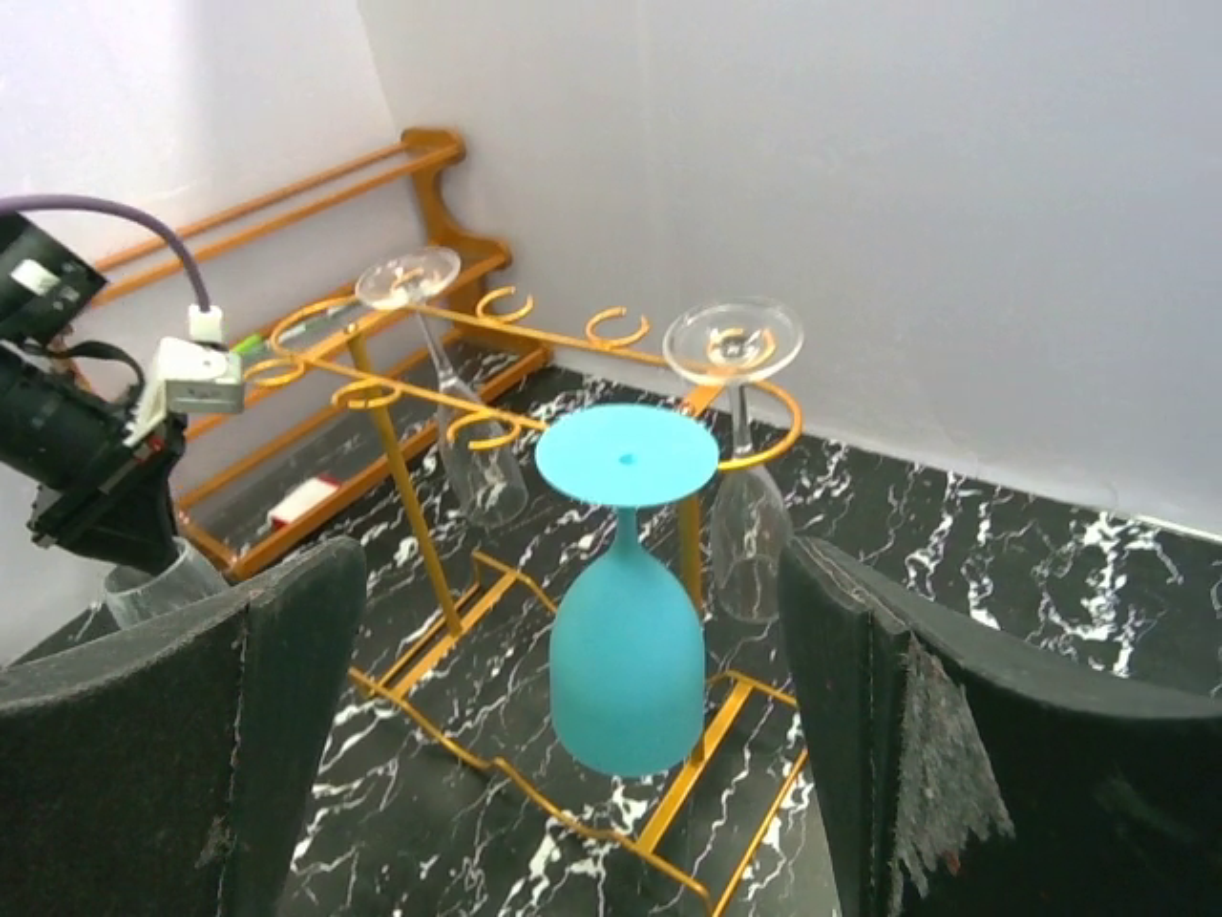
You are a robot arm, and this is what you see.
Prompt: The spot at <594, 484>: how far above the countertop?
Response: 34.3 cm

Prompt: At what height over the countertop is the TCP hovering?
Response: 42.9 cm

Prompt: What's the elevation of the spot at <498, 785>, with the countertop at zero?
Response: 0.0 cm

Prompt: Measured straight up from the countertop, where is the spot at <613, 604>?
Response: 27.3 cm

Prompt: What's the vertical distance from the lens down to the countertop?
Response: 53.6 cm

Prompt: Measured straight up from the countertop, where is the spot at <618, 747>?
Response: 21.4 cm

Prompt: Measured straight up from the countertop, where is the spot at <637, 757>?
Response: 20.6 cm

